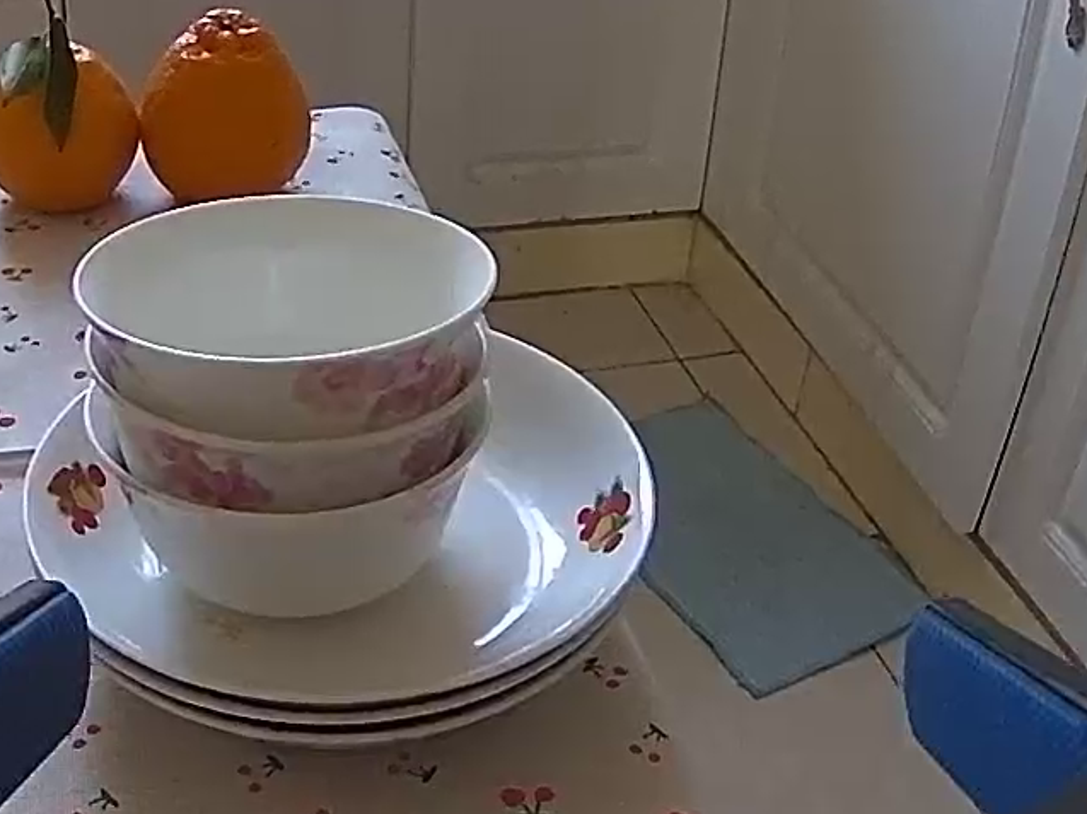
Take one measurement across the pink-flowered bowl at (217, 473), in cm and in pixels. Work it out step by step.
True span ≈ 9.2 cm
Edge pixels: (116, 448), (476, 443)
Apparent span = √((476 - 116)² + (448 - 443)²) = 360 px
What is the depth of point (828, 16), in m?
1.249
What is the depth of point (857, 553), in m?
1.219
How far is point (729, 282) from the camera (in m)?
1.534
